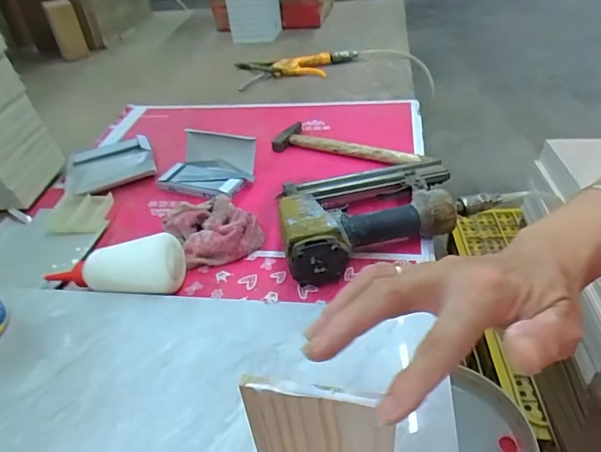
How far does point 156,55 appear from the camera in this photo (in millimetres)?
1163

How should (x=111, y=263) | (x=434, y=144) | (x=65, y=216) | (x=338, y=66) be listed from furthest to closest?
(x=434, y=144) > (x=338, y=66) > (x=65, y=216) > (x=111, y=263)

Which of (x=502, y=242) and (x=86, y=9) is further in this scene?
(x=86, y=9)

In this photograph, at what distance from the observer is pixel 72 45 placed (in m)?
1.239

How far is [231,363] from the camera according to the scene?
1.339 ft

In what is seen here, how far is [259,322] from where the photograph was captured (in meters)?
0.441

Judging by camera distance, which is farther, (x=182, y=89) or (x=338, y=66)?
(x=182, y=89)

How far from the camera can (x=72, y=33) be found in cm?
120.7

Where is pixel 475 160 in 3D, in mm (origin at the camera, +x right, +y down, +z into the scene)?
(823, -309, 2155)

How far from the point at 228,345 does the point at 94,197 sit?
0.362m

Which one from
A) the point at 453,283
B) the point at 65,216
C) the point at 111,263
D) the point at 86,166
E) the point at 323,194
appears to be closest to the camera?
the point at 453,283

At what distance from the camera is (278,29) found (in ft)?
3.916

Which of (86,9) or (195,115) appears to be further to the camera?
(86,9)

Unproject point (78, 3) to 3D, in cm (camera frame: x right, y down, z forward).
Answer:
(-61.3, -61.3, 126.2)

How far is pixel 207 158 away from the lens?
0.700 metres

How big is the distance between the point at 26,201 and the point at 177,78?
0.664m

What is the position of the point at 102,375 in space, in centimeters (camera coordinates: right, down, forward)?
(-17.6, 13.2, 40.6)

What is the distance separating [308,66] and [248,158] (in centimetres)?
41.5

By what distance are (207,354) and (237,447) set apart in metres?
0.094

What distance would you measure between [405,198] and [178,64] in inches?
34.11

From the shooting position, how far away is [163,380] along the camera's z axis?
1.312 feet

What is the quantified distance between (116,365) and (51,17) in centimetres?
109.6

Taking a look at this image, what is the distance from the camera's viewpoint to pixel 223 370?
0.402 metres
